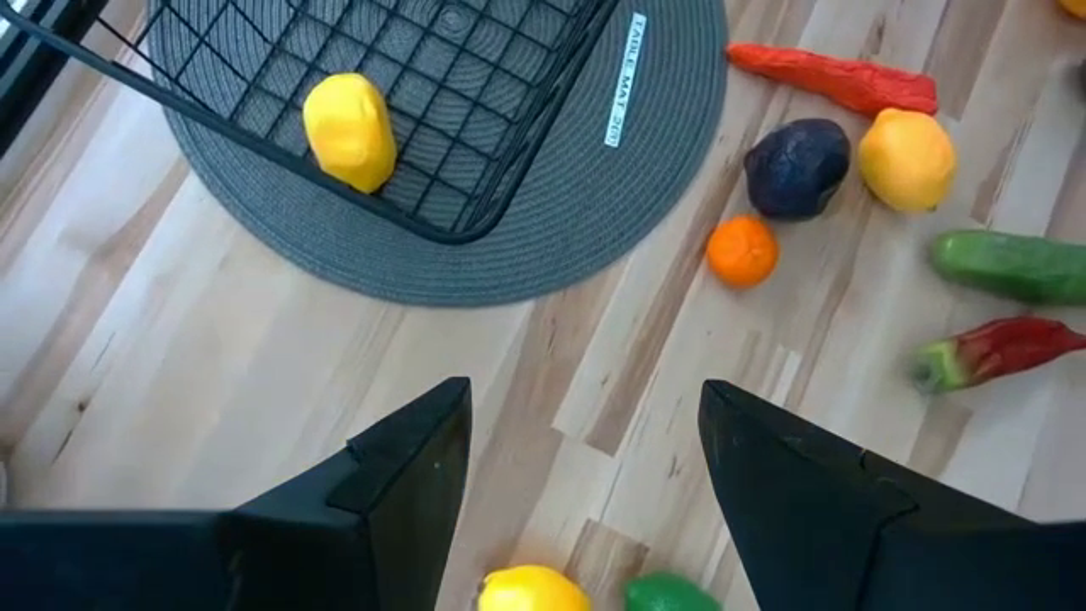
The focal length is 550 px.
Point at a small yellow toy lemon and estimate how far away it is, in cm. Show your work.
Location: (906, 146)
Endpoints: (868, 133), (950, 187)
Apparent size = √((950 - 868)² + (187 - 133)²) = 98 px
Physical size ≈ 6.0 cm
Depth = focal length × physical size / apparent size = 550 × 6.0 / 98 = 33.7 cm
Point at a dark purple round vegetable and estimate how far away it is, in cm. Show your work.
Location: (798, 162)
Endpoints: (797, 121), (797, 219)
Apparent size = 219 - 121 = 98 px
Physical size ≈ 5.8 cm
Depth = focal length × physical size / apparent size = 550 × 5.8 / 98 = 32.6 cm
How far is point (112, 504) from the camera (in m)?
0.30
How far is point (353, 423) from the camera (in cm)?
32.5
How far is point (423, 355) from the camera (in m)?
0.33
